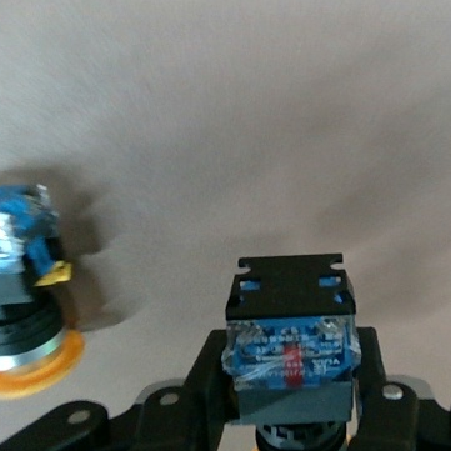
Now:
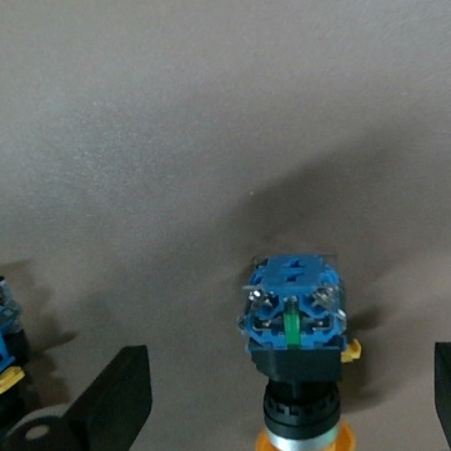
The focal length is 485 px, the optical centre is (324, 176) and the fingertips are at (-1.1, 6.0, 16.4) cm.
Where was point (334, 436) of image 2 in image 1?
[54, 348]
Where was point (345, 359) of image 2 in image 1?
[47, 282]
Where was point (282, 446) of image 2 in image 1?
[0, 363]
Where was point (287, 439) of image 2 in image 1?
[3, 356]
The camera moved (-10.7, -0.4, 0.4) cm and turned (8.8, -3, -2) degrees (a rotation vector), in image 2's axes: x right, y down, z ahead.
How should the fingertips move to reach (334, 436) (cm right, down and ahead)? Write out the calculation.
In image 1: (54, 348)
Lens distortion: small
With the camera's turn undone = (54, 348) rotated by (-8.8, 3, 2) degrees = (62, 421)
Disparity in x = 62 - 334 = -272 px
Pixels from centre = 62 - 324 = -262 px
Depth = (focal length * move right - pixels from centre * move ahead) / disparity = (485 * (-10.7) - (-262) * 0.4) / (-272) = (-5189.5 - (-104.8)) / (-272) = -5084.7 / (-272) = 18.7 cm
Right of the camera = (x - centre x) * depth / focal length = (334 - 324) * 18.7 / 485 = 0.4 cm
Down from the camera = (y - centre y) * depth / focal length = (436 - 176) * 18.7 / 485 = 10.0 cm
From the fingertips = (right, down, depth) - fingertips = (0.4, 10.0, 18.7) - (-1.1, 6.0, 16.4) = (1.5, 4.0, 2.3) cm
Is that point where the fingertips would close? no
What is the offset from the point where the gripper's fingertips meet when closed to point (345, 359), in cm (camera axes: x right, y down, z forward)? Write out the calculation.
In image 1: (47, 282)
Lens distortion: small
With the camera's turn undone = (47, 282) rotated by (-8.8, 3, 2) degrees = (63, 349)
Disparity in x = 63 - 345 = -282 px
Pixels from centre = 63 - 324 = -261 px
Depth = (focal length * move right - pixels from centre * move ahead) / disparity = (485 * (-10.7) - (-261) * 0.4) / (-282) = (-5189.5 - (-104.4)) / (-282) = -5085.1 / (-282) = 18.0 cm
Right of the camera = (x - centre x) * depth / focal length = (345 - 324) * 18.0 / 485 = 0.8 cm
Down from the camera = (y - centre y) * depth / focal length = (359 - 176) * 18.0 / 485 = 6.8 cm
From the fingertips = (right, down, depth) - fingertips = (0.8, 6.8, 18.0) - (-1.1, 6.0, 16.4) = (1.9, 0.8, 1.6) cm
Is that point where the fingertips would close? maybe
